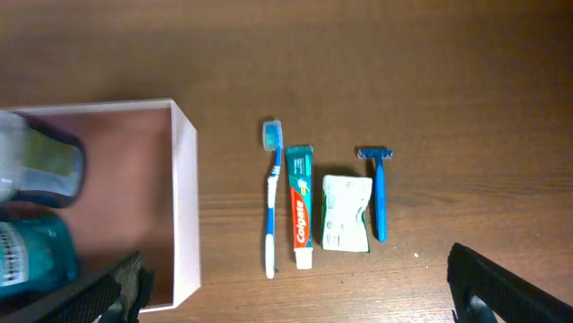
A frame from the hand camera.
What's the z-distance of the toothpaste tube at (299, 153) from the camera? I need it in inches.
14.4 inches
How much space is there between your fingertips and the blue toothbrush at (271, 126)? I need it in inches.
11.2 inches
In which lateral direction, left or right, does the toothpaste tube at (299, 153) sit relative to the gripper?
right
How far laterally do the gripper fingers have to travel to be aligned with the blue razor at (379, 153)? I need it in inches.
right 4.7 inches
What's the depth of the blue razor at (379, 153) in this frame? I need it in inches.
14.5 inches
